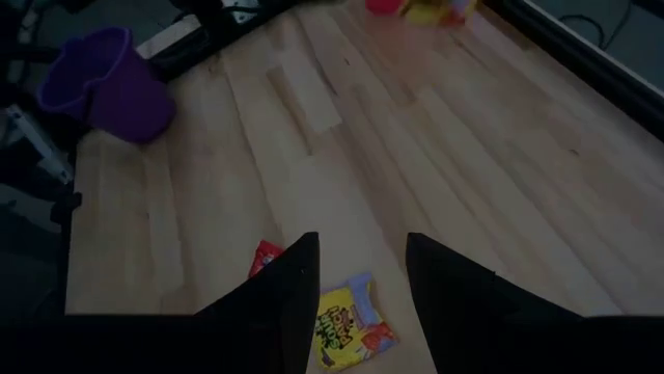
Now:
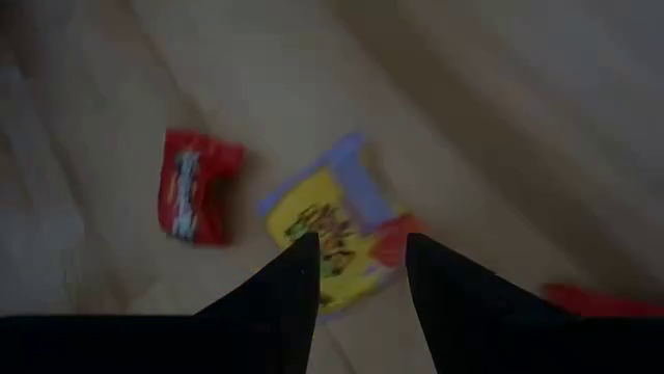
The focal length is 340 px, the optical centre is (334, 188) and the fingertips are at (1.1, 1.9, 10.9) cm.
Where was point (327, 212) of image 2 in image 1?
[343, 311]
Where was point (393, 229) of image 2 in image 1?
[376, 329]
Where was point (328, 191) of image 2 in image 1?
[346, 300]
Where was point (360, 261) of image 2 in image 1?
[355, 343]
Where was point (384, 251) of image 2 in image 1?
[368, 340]
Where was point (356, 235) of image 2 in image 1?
[356, 328]
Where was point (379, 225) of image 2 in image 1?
[368, 325]
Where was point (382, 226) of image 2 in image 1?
[369, 326]
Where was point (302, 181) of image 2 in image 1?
[333, 290]
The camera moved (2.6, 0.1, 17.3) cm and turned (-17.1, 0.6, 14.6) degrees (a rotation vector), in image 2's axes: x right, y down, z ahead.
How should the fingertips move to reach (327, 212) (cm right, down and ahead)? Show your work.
In image 1: (343, 311)
Lens distortion: small
Without the rotation = (343, 311) rotated by (17.1, -0.6, -14.6) degrees = (356, 200)
Parallax in x = 356 - 327 = 29 px
Pixels from centre = 356 - 334 = 22 px
Depth = (focal length * move right - pixels from centre * move ahead) / parallax = (340 * 2.6 - 22 * 17.3) / 29 = (884 - 380.6) / 29 = 503.4 / 29 = 17.4 cm
Right of the camera = (x - centre x) * depth / focal length = (327 - 334) * 17.4 / 340 = -0.4 cm
Down from the camera = (y - centre y) * depth / focal length = (212 - 188) * 17.4 / 340 = 1.2 cm
From the fingertips = (right, down, depth) - fingertips = (-0.4, 1.2, 17.4) - (1.1, 1.9, 10.9) = (-1.5, -0.7, 6.5) cm
Is that point where the fingertips would close? no
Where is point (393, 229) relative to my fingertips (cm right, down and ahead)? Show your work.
In image 1: (376, 329)
Lens distortion: small, but the shift is too small to rely on once the turn is undone
Depth by eye ~ 16.4 cm
Right of the camera = (x - centre x) * depth / focal length = (393 - 334) * 16.4 / 340 = 2.8 cm
Down from the camera = (y - centre y) * depth / focal length = (229 - 188) * 16.4 / 340 = 2.0 cm
From the fingertips = (right, down, depth) - fingertips = (2.8, 2.0, 16.4) - (1.1, 1.9, 10.9) = (1.7, 0.1, 5.5) cm
Is that point where the fingertips would close? no
